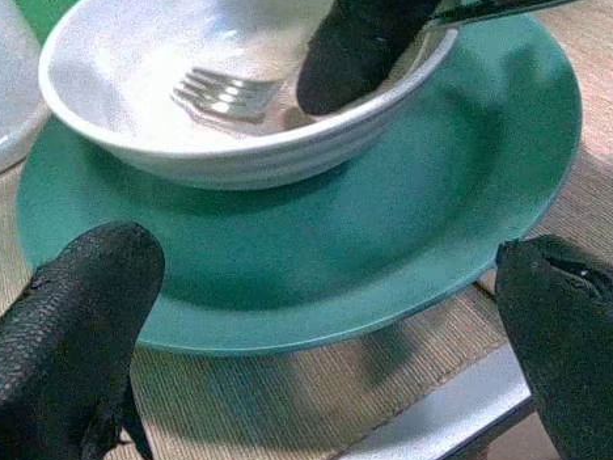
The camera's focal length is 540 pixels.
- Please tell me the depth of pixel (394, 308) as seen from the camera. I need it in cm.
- 15.2 centimeters
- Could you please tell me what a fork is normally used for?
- Picking up and eating food
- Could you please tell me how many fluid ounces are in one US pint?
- 16 US fluid ounces
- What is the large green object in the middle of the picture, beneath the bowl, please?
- A plate
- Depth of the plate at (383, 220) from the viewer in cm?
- 19.5 centimeters
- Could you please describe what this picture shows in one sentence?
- A white bowl with a metal fork in it sits on a large green plate, with black gripper fingers around the edges of the view.
